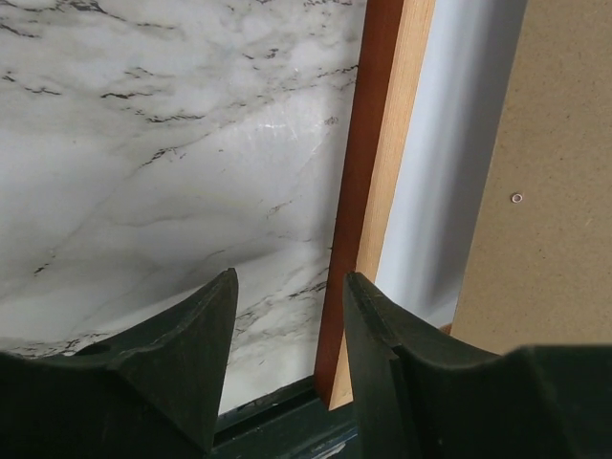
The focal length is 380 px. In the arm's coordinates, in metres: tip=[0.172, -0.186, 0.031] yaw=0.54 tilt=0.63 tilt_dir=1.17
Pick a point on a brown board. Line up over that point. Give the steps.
Brown board: at (538, 281)
Spot straight below the gripper: (269, 256)
Offset right in the image ≈ 0.116 m
Offset up in the image ≈ -0.021 m
Image right, in the arm's axes = (cos(yaw), sin(yaw)) = (cos(0.54), sin(0.54)) = (0.858, 0.514)
Image up, in the arm's axes = (-sin(yaw), cos(yaw)) = (-0.514, 0.858)
Move = offset right × image right + offset up × image up = 0.116 × (0.858, 0.514) + (-0.021) × (-0.514, 0.858) = (0.110, 0.042) m
Goal = tip + move = (0.172, -0.186) + (0.110, 0.042) = (0.282, -0.144) m
Distance to move = √(0.110² + 0.042²) = 0.118 m
Lined up to begin with (within 0.02 m)? 0.118 ≥ 0.02, so no
